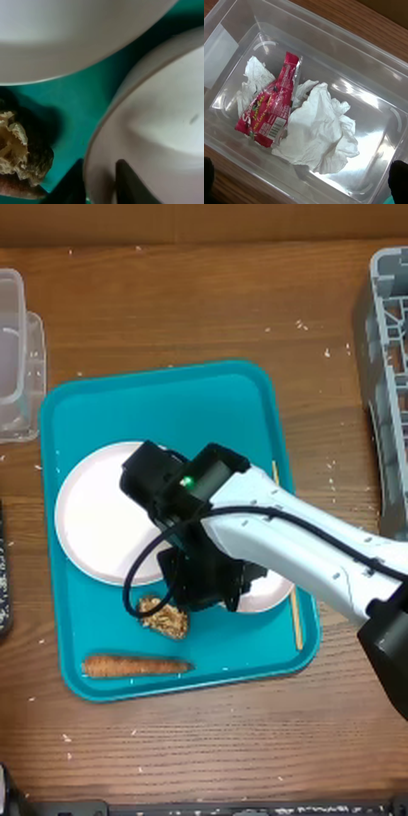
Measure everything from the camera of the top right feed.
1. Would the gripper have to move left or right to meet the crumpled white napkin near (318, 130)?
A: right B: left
A
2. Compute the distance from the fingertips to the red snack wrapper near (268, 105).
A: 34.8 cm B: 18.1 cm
B
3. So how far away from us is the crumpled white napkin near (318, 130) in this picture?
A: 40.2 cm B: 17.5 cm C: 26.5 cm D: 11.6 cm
C
